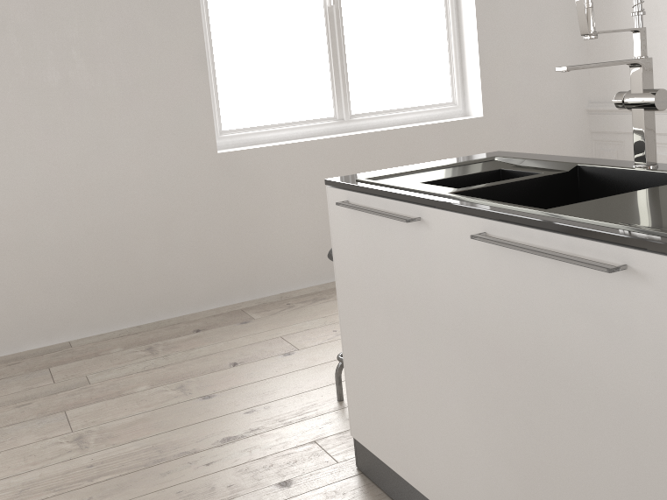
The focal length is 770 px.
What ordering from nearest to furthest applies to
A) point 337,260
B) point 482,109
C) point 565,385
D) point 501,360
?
point 565,385 < point 501,360 < point 337,260 < point 482,109

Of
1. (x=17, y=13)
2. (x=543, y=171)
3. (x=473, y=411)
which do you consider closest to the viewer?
(x=473, y=411)

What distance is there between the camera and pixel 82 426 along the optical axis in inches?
114

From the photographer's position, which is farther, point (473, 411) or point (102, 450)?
point (102, 450)

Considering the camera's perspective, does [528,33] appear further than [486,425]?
Yes

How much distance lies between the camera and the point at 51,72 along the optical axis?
366 centimetres

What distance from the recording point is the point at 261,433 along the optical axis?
2.70 meters

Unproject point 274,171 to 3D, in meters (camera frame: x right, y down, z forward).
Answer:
(-0.32, -0.44, 4.25)

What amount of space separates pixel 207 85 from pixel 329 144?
0.79 metres

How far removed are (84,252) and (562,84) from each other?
10.5 feet

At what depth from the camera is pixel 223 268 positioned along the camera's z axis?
4.21 metres

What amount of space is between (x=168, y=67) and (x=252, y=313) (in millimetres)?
1338

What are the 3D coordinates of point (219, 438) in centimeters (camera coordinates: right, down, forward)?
(-39, 63, 270)

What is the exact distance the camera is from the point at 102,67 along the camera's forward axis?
376cm

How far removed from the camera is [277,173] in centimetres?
426

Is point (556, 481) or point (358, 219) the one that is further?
point (358, 219)

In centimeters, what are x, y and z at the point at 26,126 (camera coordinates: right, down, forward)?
(-147, -59, 365)

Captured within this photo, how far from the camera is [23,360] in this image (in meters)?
3.68

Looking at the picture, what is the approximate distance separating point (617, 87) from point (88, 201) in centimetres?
335

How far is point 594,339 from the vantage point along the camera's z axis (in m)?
1.36

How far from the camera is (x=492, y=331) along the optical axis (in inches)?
64.3

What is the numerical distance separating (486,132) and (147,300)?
7.56 ft

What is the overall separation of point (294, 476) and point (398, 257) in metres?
0.86
